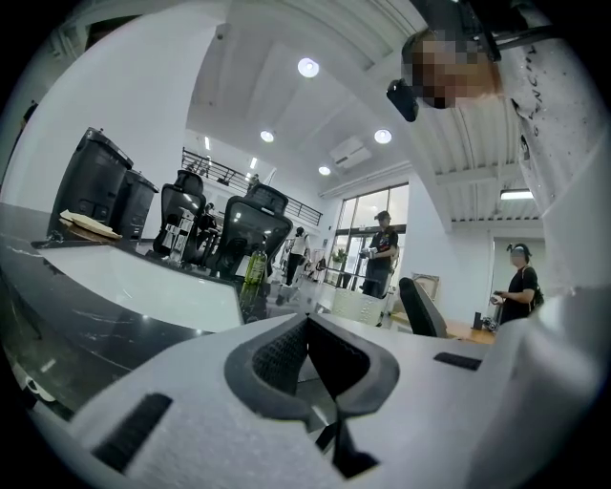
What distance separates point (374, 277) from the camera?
80.15 inches

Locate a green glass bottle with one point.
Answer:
(253, 264)

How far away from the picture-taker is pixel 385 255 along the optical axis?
6.161 feet

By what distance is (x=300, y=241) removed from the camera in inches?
122.27
